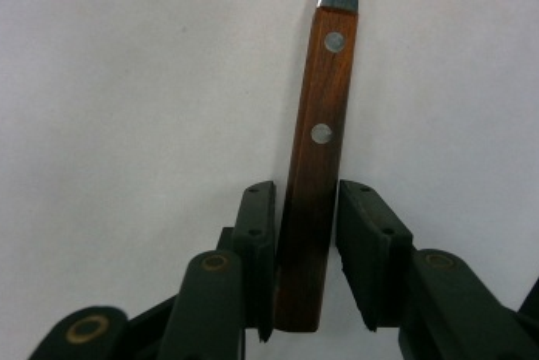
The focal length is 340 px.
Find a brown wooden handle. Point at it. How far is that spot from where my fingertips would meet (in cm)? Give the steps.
Where the fingertips would meet: at (310, 204), depth ≈ 11.2 cm
Brown wooden handle: at (318, 116), depth ≈ 8.9 cm
Ahead = object depth − fingertip depth = 8.9 − 11.2 = -2.3 cm
Right of the fingertips ≈ 0.0 cm
Down from the fingertips ≈ -2.5 cm
Straight-line distance = √(ahead² + right² + down²) = √((-2.3)² + 0.0² + (-2.5)²) = 3.4 cm
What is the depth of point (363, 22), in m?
0.106
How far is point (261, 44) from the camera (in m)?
0.105
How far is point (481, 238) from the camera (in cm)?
11.2
